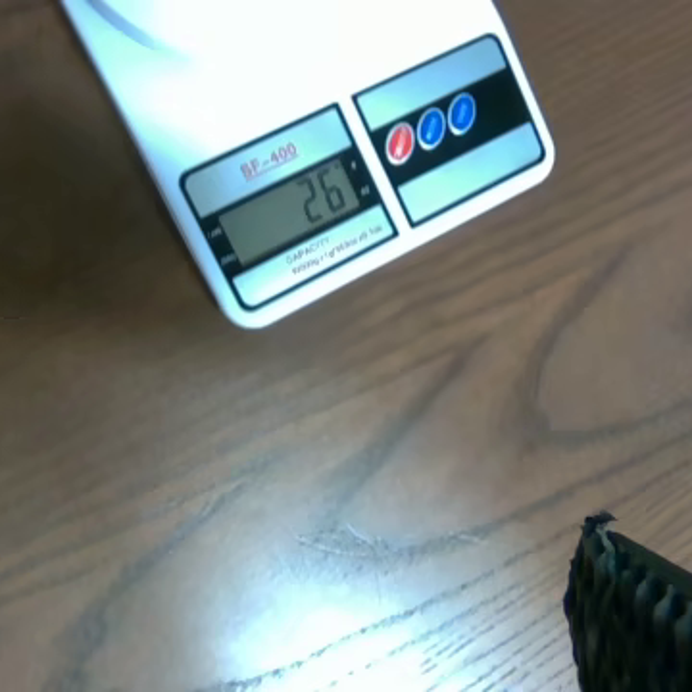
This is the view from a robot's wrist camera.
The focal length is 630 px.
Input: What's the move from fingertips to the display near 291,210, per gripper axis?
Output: Move 0.1 inches to the right, 0.6 inches up and 6.3 inches forward.
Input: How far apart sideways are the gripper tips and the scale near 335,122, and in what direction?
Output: That's 0.8 inches to the right.
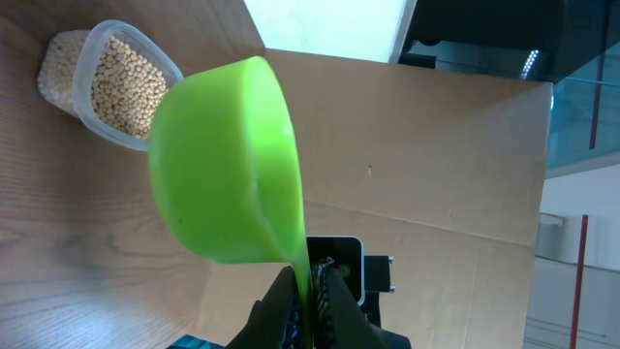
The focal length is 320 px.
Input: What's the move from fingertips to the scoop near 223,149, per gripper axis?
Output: Move 0.7 inches to the left, 1.8 inches up and 0.2 inches back.
